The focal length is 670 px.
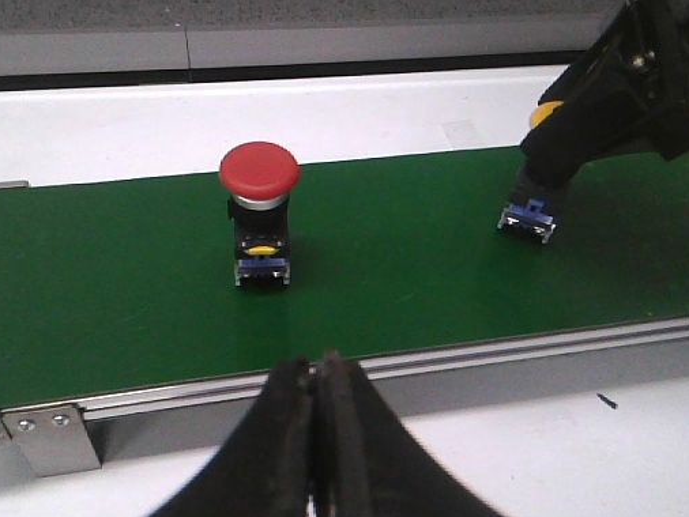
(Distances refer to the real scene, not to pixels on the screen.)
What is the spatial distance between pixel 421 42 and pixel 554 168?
0.974 ft

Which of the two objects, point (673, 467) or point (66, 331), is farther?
point (673, 467)

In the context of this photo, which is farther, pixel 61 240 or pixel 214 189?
pixel 214 189

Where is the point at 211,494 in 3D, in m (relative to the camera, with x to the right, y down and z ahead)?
(-0.015, 0.026, 0.074)

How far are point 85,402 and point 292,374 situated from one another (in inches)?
9.17

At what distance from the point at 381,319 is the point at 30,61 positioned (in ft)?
1.305

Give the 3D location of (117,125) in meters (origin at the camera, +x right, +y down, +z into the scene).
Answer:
(-0.186, -0.109, 0.540)

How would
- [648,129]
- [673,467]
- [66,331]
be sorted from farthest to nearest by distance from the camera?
[673,467]
[66,331]
[648,129]

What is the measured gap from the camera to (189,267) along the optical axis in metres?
0.364

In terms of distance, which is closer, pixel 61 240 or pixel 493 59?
pixel 61 240

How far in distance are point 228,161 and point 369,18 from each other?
31.4 cm

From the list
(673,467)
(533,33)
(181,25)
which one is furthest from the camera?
(533,33)

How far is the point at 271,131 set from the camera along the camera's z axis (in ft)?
1.806

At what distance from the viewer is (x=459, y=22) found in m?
0.590

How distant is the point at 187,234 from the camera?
379 mm

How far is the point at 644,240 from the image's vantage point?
15.76 inches

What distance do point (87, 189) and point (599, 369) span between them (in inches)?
13.04

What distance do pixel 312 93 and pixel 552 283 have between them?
30.3 cm

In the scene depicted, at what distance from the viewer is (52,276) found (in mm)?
352

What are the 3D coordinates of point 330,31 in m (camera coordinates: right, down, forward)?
(-0.013, -0.196, 0.577)

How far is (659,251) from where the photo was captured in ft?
1.298

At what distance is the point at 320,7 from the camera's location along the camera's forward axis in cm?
54.8

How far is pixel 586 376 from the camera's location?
0.419m
